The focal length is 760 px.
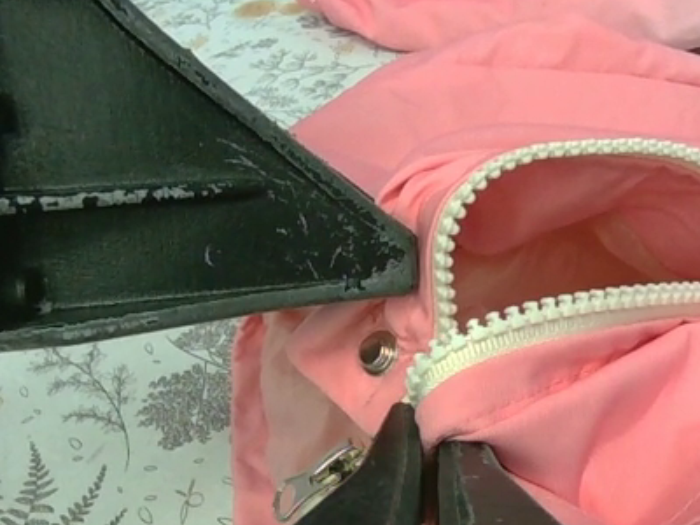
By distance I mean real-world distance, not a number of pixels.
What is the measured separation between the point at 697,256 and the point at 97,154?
0.430ft

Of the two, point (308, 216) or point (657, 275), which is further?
point (657, 275)

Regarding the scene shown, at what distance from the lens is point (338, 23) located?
2.032 feet

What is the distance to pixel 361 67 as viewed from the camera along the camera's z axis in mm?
576

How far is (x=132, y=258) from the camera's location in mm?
143

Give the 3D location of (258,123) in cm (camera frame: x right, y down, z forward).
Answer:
(-1.6, -2.5, 14.2)

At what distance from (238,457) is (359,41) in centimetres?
39.3

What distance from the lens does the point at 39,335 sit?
13.2 cm

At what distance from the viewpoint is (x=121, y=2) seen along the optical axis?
5.19 inches

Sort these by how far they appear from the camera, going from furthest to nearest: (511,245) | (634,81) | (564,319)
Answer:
(634,81) → (511,245) → (564,319)

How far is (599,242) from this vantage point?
17.7cm

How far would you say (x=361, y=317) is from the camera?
0.532 ft

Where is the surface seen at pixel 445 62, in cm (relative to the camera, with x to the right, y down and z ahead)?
(5.1, -10.5, 40.5)

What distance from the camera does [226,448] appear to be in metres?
0.33

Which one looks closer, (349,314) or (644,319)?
(644,319)

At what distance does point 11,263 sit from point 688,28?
43.9 centimetres

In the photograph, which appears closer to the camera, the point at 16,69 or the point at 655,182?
the point at 16,69

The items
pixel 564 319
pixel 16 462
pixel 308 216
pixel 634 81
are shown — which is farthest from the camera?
pixel 634 81

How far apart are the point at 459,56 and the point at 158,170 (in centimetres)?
29.7

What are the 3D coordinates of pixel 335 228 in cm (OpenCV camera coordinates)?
(-0.2, -0.6, 15.0)

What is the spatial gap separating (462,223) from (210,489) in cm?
20.0

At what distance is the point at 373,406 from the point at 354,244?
32 mm

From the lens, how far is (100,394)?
14.52 inches
